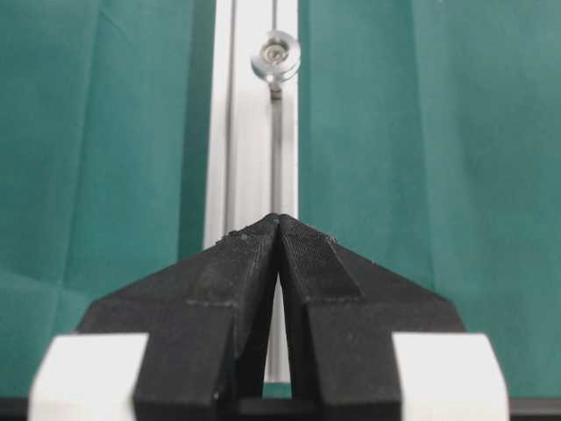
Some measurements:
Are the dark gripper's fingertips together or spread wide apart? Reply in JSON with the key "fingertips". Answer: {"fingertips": "together"}
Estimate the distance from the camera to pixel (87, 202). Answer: 37.3cm.
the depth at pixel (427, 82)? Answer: 40.6cm.
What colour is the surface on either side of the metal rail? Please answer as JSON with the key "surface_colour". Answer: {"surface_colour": "green"}
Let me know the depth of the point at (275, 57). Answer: 35.3cm.
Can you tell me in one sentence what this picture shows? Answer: A dark gripper with white parts at its outer edges reaches over a silver metal rail, which has a round metal piece near its far end and lies against a green background.
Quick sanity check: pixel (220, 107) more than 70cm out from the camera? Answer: No.
